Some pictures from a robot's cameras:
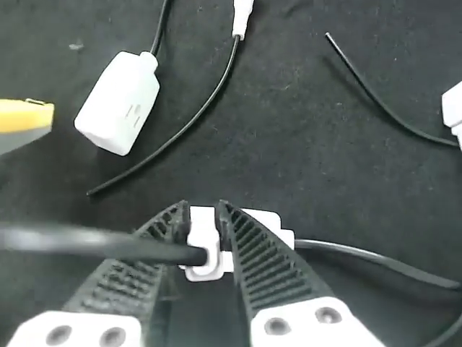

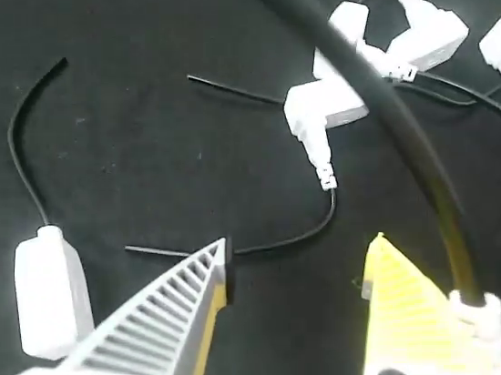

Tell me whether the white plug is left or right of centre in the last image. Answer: Left.
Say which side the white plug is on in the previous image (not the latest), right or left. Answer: Left.
